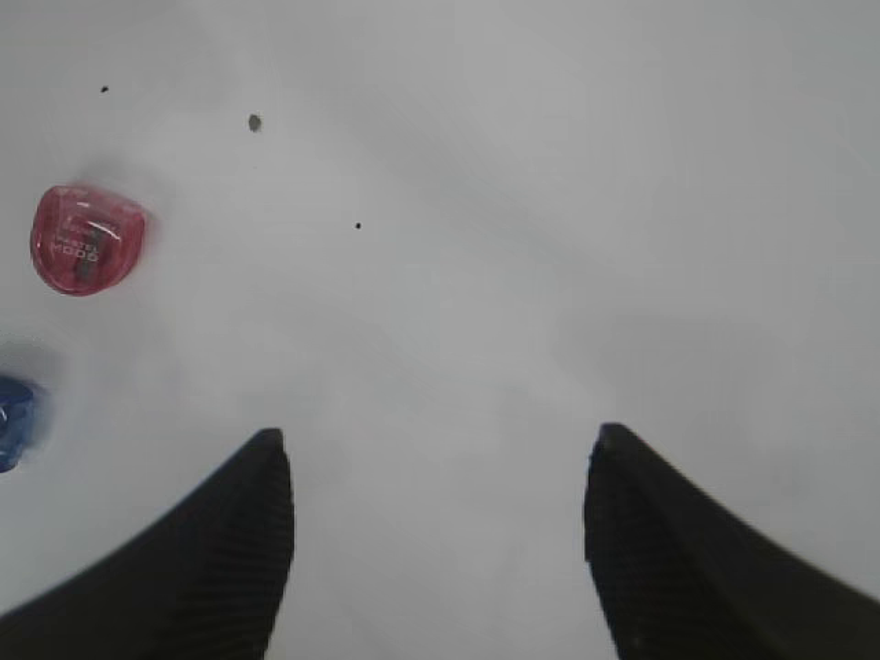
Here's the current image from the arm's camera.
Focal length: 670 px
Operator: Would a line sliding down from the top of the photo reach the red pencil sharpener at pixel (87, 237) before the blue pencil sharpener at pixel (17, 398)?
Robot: yes
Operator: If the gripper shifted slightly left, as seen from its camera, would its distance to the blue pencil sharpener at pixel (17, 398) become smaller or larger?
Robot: smaller
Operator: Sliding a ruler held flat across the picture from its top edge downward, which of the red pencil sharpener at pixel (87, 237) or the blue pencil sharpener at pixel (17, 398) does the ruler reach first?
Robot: the red pencil sharpener
